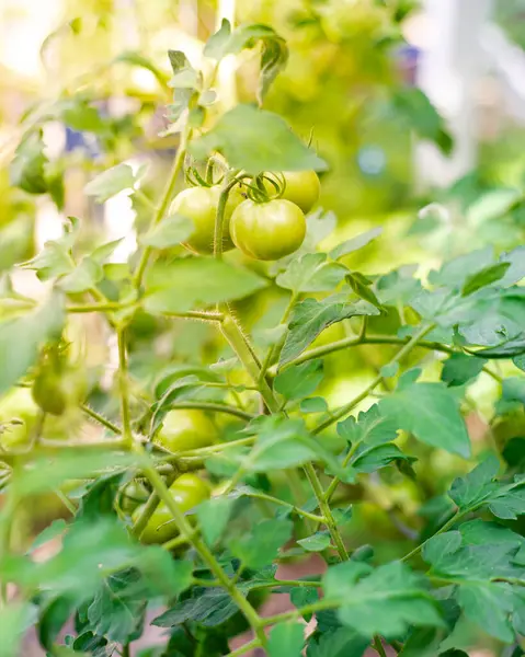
(1) quick check: pixel (319, 229) or pixel (404, 400) closer to cam?
Solution: pixel (404, 400)
(2) What is the distance between the unripe tomato seen at (267, 228) and the tomato stalk seen at (164, 202), measured point to point (millimeters)? Number only.
Solution: 135
(3) What's the distance between the tomato leaf seen at (255, 142) and the cluster of green tomatoes seen at (252, 214) (millimeters)? Number only.
Solution: 186
(4) Give me the depth of the tomato stalk seen at (164, 202). Measure in millimeters. Number only.
Solution: 787
(5) How much distance separates the camera from the cluster of green tomatoes seen at (252, 214) (millimeters)? Number only.
Solution: 914
(6) Where along the depth axis is the unripe tomato seen at (267, 228), counting from the camera (millimeters)? Number only.
Solution: 903
